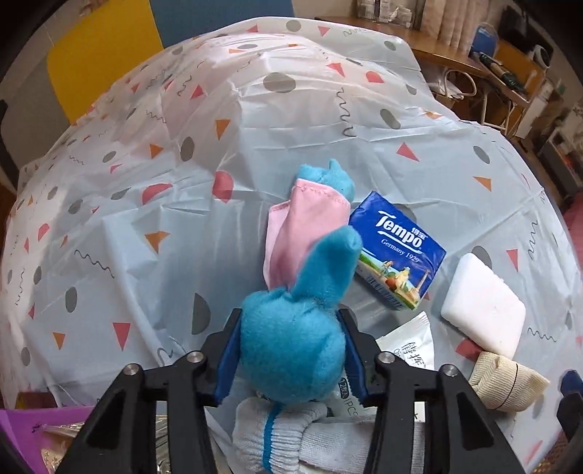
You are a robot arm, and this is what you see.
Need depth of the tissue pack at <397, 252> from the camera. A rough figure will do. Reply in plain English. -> The distance between the lens and the tissue pack at <397, 252> is 0.13 meters.
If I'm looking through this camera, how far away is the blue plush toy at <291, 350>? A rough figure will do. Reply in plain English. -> Relative to the camera, the blue plush toy at <291, 350> sits at a depth of 0.09 meters.
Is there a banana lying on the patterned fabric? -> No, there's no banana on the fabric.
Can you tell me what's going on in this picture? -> A black gripper is positioned over a blue plush toy on a patterned cloth, with a Tempo pack and some white and beige items lying nearby.
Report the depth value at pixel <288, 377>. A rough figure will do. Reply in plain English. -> Pixel <288, 377> lies at roughly 0.09 meters from the camera.
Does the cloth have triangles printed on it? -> Yes, small red and orange triangles are printed on the cloth.
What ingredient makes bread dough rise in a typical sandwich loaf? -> Yeast.
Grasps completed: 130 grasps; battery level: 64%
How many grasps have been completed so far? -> 130 grasps have been completed.
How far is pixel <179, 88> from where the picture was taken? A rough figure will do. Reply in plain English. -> In camera coordinates, pixel <179, 88> has a depth of 0.23 meters.
